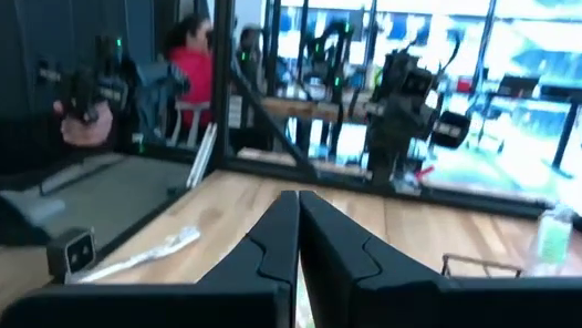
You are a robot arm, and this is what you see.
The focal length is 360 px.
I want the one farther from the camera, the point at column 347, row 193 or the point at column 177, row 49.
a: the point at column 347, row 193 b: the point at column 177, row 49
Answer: b
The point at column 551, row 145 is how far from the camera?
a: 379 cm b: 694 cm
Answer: a
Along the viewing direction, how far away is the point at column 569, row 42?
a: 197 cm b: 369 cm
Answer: b
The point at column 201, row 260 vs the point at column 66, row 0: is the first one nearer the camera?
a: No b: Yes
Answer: b
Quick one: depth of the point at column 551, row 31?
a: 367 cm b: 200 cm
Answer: a
